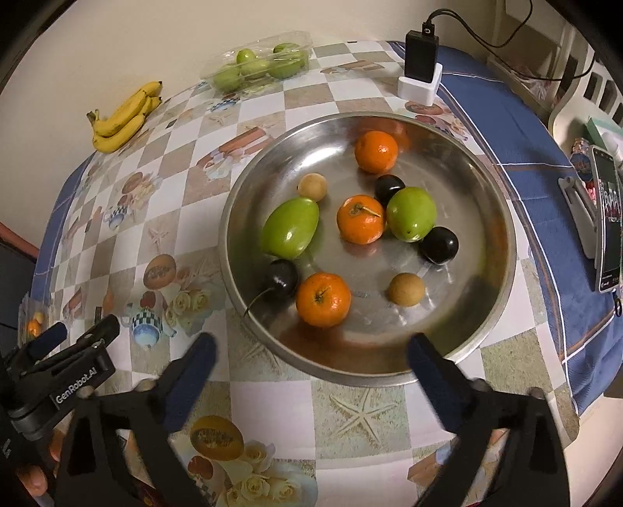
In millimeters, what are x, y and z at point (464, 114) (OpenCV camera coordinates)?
(206, -206, 219)

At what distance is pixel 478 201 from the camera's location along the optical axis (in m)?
0.164

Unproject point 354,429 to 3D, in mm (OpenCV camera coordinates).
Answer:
(31, 113, 139)

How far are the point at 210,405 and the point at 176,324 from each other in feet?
0.270

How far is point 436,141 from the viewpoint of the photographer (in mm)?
180

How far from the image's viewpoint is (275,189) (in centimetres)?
21.3

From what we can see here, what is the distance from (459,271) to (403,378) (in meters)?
0.100

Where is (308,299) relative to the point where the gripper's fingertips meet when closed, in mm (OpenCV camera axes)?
(-2, -16, 25)

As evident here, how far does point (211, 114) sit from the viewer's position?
0.981 feet

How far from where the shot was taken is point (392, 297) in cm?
15.9

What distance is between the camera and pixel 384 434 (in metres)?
0.132

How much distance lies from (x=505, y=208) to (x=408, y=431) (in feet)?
0.610

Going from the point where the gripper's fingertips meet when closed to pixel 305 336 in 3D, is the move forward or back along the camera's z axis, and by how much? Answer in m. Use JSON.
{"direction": "forward", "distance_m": 0.035}

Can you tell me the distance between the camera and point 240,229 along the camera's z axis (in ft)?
0.623

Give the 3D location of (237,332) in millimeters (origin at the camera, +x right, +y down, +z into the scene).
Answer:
(-60, 53, 185)

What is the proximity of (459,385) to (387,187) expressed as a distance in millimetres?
156

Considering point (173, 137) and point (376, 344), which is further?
point (173, 137)

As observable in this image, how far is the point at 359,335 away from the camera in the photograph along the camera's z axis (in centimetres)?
16.7

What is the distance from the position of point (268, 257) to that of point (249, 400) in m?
0.117

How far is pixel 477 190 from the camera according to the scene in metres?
0.164

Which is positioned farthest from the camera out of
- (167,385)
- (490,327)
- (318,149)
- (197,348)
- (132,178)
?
(132,178)

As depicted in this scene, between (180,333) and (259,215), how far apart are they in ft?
0.432

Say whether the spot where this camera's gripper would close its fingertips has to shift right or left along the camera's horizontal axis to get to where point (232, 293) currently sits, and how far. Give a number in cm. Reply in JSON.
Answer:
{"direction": "left", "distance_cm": 5.6}

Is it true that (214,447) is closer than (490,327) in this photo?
No

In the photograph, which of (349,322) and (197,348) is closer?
(197,348)

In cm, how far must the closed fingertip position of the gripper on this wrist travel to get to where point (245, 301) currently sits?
5.6

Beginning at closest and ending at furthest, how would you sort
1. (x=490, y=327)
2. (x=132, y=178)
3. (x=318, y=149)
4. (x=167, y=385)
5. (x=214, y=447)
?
(x=167, y=385), (x=490, y=327), (x=214, y=447), (x=318, y=149), (x=132, y=178)
